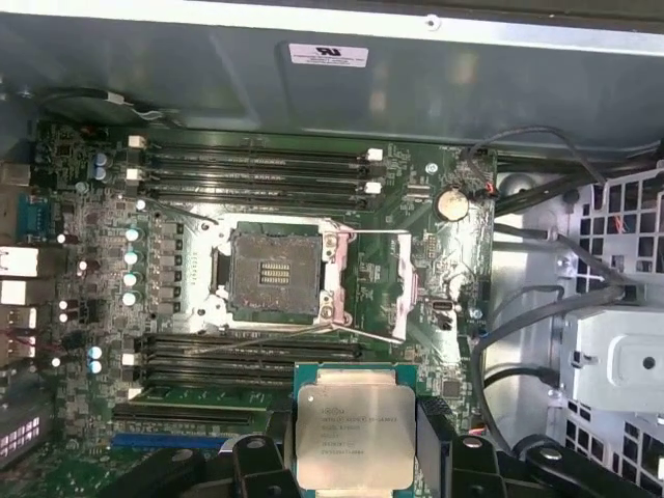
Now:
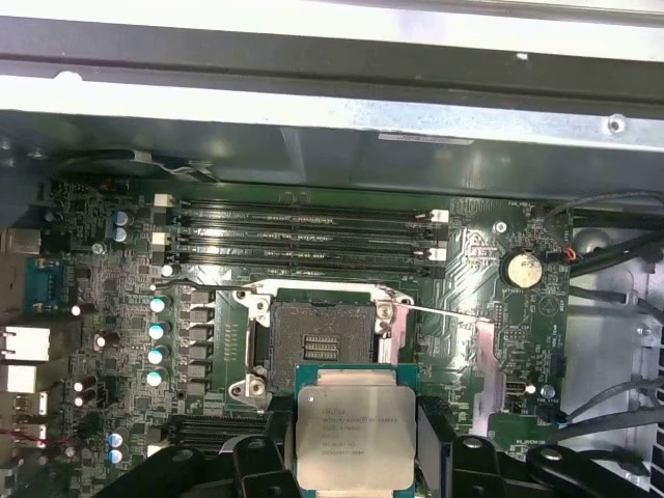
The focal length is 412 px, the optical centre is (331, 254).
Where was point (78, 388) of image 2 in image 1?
[63, 306]
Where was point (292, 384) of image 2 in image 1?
[249, 304]
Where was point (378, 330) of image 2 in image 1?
[325, 258]
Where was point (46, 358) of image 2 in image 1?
[34, 275]
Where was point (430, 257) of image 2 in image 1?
[366, 191]
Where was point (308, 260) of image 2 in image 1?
[264, 197]
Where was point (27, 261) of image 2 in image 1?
[19, 196]
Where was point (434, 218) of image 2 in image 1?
[370, 156]
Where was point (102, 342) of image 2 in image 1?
[84, 266]
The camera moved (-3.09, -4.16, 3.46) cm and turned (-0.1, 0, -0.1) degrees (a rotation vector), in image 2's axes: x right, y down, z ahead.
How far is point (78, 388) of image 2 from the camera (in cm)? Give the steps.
In image 1: (63, 306)
Lens distortion: small
With the camera's turn undone = (63, 306) rotated by (0.1, 0, 0.1) degrees = (63, 305)
Parallax in y = 305 - 388 = -83 px
Pixels from centre = 305 - 254 = 51 px
Depth = (focal length × move down - pixels from centre × move ahead) / parallax = (412 × (-4.16) - 51 × 3.46) / (-83) = (-1713.92 - 176.46) / (-83) = -1890.38 / (-83) = 22.8 cm
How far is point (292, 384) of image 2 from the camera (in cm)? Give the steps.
In image 1: (249, 304)
Lens distortion: small
With the camera's turn undone = (249, 304) rotated by (0.1, 0, 0.1) degrees = (249, 303)
Parallax in y = 303 - 384 = -81 px
Pixels from centre = 303 - 254 = 49 px
Depth = (focal length × move down - pixels from centre × move ahead) / parallax = (412 × (-4.16) - 49 × 3.46) / (-81) = (-1713.92 - 169.54) / (-81) = -1883.46 / (-81) = 23.3 cm
